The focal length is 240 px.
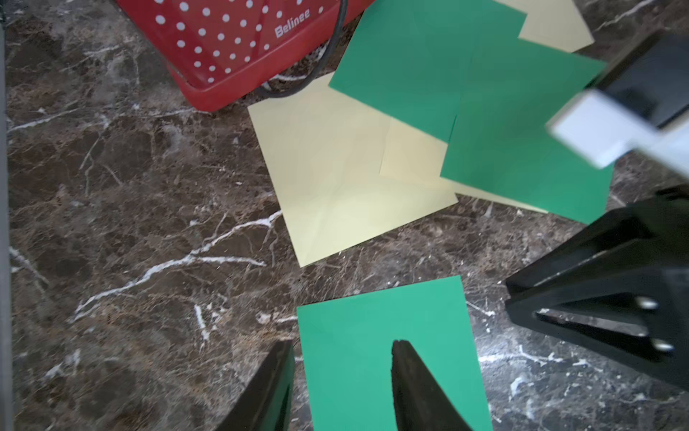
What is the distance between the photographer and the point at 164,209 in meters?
0.288

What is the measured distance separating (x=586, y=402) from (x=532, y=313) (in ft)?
0.705

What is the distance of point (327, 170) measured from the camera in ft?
0.947

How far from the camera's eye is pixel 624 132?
0.106 meters

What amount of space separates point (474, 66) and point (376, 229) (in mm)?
226

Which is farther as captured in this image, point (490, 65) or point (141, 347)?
point (490, 65)

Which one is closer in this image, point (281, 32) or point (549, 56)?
point (281, 32)

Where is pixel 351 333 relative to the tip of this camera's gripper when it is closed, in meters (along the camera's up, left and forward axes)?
(-0.072, -0.011, 0.171)

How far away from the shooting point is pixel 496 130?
0.288 meters

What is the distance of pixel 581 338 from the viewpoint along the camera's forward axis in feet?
0.446

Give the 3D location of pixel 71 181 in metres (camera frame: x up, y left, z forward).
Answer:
(0.038, 0.333, 0.296)

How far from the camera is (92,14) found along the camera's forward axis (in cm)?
32.1

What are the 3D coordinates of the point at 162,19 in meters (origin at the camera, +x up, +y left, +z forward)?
(0.144, 0.141, 0.188)

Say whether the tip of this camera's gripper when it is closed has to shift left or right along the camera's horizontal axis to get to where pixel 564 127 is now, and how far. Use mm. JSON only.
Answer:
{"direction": "right", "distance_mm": 107}

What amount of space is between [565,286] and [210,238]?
0.316 meters

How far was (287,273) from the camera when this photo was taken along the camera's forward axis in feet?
0.906

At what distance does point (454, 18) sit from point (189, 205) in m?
0.396

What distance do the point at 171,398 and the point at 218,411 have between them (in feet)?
0.178

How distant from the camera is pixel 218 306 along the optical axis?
0.274 m

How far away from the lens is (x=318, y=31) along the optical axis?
279 millimetres

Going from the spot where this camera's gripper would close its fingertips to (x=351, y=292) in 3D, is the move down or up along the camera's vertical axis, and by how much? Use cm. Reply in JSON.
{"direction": "down", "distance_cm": 3.1}

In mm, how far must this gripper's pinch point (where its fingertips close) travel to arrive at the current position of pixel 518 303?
127

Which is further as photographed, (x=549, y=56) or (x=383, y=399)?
(x=549, y=56)

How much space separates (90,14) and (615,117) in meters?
0.548

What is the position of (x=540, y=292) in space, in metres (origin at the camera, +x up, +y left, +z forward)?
(-0.043, -0.118, 0.142)
